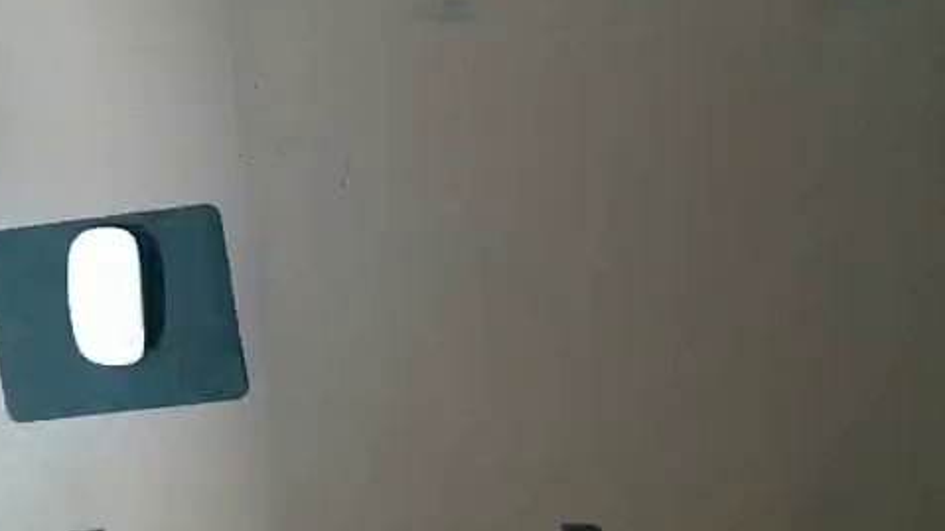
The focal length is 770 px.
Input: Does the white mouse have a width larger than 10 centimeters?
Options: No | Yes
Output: No
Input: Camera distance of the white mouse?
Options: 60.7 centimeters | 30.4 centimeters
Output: 60.7 centimeters
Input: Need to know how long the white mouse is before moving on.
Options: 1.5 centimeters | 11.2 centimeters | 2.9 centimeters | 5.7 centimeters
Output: 11.2 centimeters
